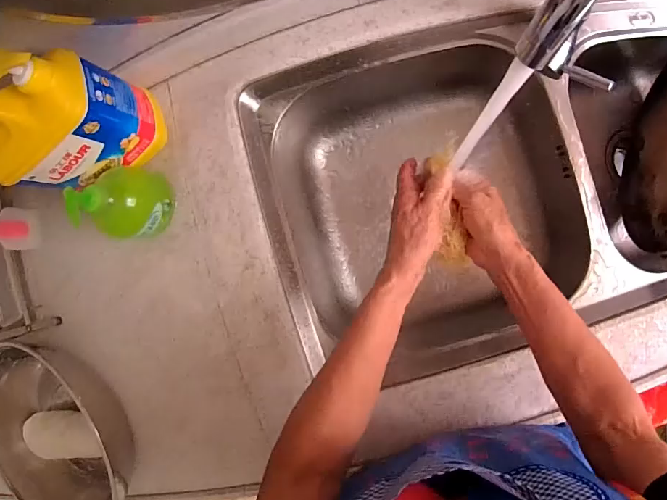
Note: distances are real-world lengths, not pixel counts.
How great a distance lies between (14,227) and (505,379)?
647mm

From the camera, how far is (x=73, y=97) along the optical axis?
0.343 meters

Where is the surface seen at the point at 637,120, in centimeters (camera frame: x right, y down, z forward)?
(49.2, -22.6, 59.0)

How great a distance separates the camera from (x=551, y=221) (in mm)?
581

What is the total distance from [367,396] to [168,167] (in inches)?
14.58

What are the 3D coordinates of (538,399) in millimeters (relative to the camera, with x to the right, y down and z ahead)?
(238, 177, 464)

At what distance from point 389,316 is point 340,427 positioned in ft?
0.353

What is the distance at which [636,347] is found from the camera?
17.39 inches

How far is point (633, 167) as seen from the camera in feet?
1.934

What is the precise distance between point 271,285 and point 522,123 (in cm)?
41.1

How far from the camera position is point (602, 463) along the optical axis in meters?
0.295

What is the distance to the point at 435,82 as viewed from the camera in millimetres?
687

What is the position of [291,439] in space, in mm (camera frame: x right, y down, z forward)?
(-40, 160, 356)

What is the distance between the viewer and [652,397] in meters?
0.584

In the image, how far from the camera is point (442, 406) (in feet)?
1.593

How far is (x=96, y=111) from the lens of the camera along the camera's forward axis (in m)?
0.386

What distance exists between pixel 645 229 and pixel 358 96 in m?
0.476

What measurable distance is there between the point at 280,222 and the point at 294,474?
0.308 m
